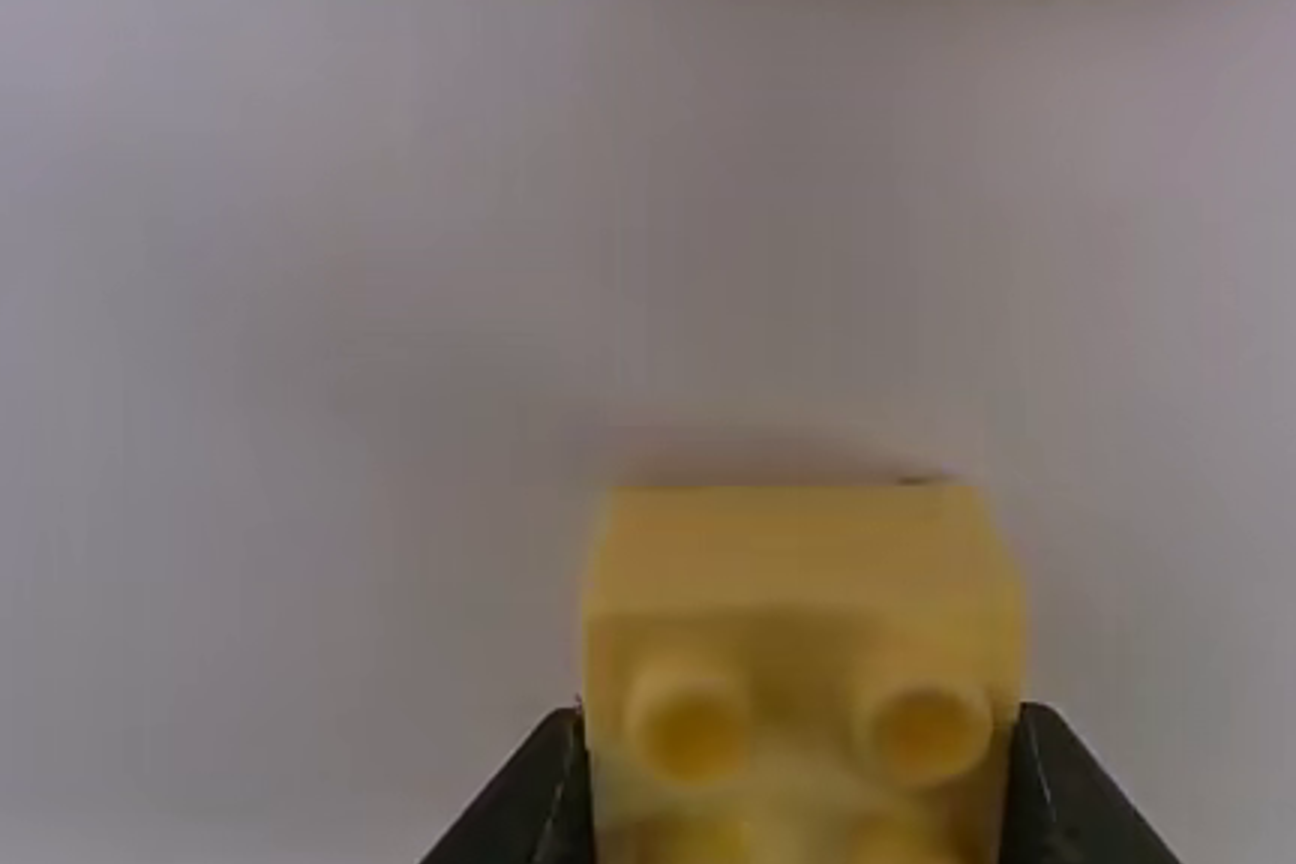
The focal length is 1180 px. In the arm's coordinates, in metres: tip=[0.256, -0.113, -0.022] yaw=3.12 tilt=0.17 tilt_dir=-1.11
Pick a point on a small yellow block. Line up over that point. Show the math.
Small yellow block: pixel (802, 565)
Where the gripper would land: (781, 778)
Offset right in the picture ~ 0.003 m
Offset up in the picture ~ 0.021 m
Picture right, in the arm's axes = (cos(yaw), sin(yaw)) = (cos(3.12), sin(3.12)) = (-1.000, 0.022)
Picture up, in the arm's axes = (-sin(yaw), cos(yaw)) = (-0.022, -1.000)
Move = offset right * picture right + offset up * picture up = 0.003 * (-1.000, 0.022) + 0.021 * (-0.022, -1.000) = (-0.003, -0.021) m
Goal = tip + move = (0.256, -0.113) + (-0.003, -0.021) = (0.253, -0.134) m
Length of the move = sqrt((-0.003)**2 + (-0.021)**2) = 0.021 m
Lined up before moving (within 0.02 m)? 0.021 >= 0.02, so no
